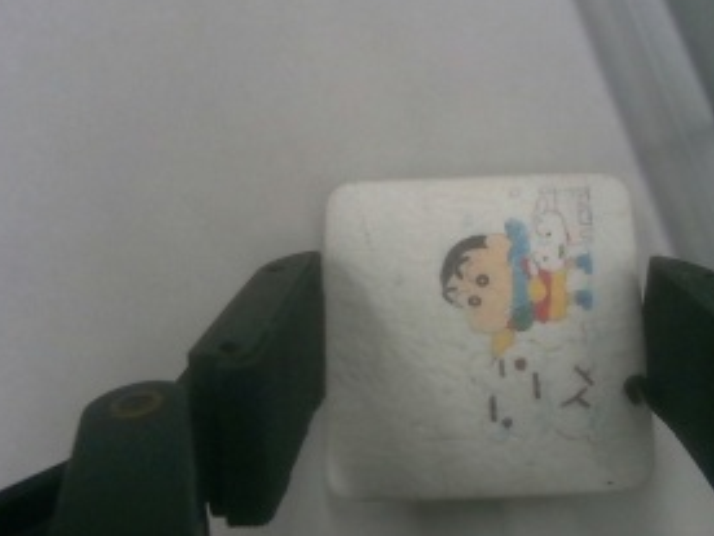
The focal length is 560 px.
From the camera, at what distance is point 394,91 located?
0.420ft

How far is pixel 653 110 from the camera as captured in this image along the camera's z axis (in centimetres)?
12.0

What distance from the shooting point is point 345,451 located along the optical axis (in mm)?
87

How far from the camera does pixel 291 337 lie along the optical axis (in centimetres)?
7.6

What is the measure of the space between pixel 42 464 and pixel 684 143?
0.152 m

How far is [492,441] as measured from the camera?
3.27 inches

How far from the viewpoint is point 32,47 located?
0.139 metres

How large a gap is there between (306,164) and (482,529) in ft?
0.278

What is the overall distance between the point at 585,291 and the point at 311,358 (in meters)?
0.043

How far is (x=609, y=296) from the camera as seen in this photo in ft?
0.272

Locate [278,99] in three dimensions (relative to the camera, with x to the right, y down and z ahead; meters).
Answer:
(-0.017, -0.038, 0.131)

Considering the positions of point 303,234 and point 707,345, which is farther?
point 303,234

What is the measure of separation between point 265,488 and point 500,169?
83 mm

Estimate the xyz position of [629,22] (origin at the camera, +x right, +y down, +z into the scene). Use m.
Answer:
(0.065, -0.059, 0.125)

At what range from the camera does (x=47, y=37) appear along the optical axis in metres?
0.139

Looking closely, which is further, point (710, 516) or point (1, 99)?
point (1, 99)

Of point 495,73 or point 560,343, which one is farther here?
point 495,73
